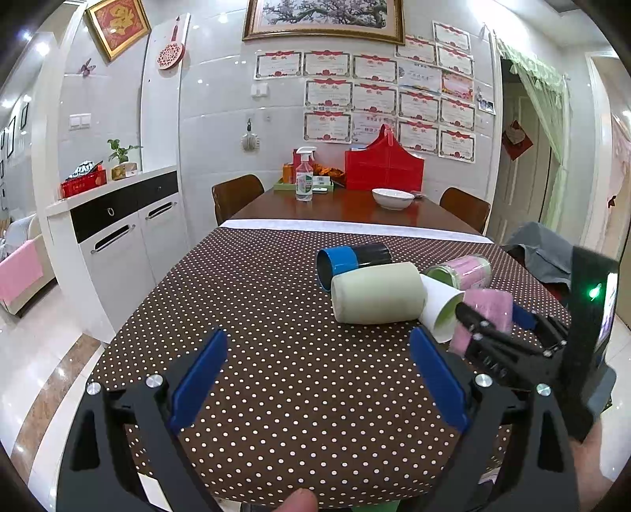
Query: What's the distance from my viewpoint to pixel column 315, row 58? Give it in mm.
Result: roughly 1033 mm
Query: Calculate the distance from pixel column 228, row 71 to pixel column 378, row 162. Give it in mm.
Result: roughly 1084 mm
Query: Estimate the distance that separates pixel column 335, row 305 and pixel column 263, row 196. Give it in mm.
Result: roughly 826 mm
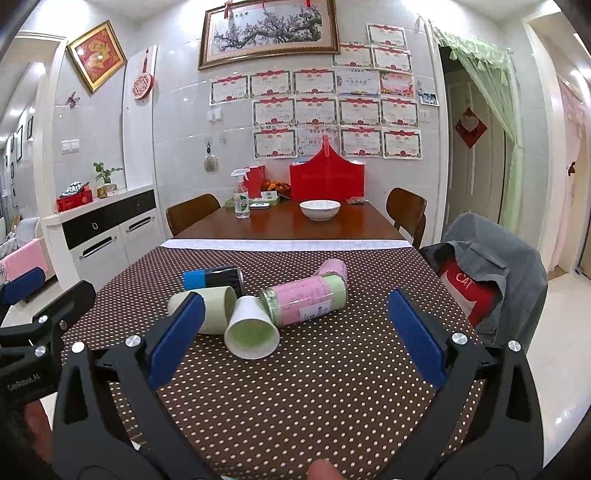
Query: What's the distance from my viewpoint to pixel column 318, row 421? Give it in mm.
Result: roughly 184 mm
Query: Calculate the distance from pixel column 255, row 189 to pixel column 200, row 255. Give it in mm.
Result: roughly 769 mm
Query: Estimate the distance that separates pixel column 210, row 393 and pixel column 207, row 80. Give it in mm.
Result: roughly 1695 mm
